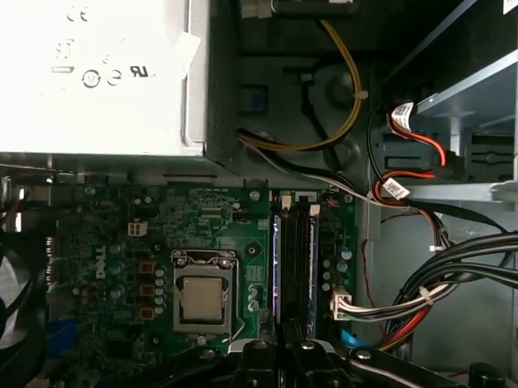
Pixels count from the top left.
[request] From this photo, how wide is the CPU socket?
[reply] 1.9 inches.
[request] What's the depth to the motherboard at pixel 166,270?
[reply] 10.0 inches.
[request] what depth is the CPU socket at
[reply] 9.8 inches.
